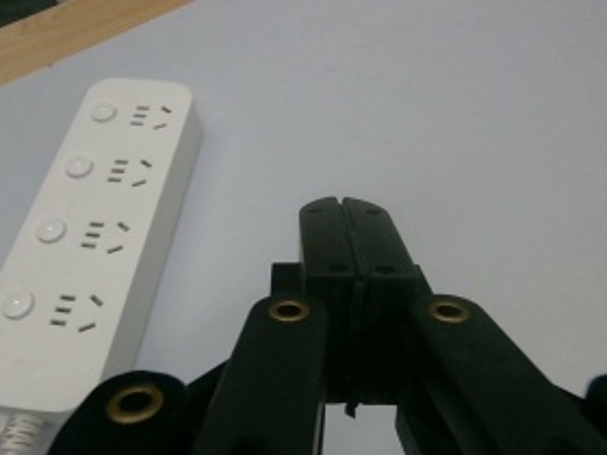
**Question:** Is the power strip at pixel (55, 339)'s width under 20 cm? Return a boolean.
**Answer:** true

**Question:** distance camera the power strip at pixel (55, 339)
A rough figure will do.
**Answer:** 9 in

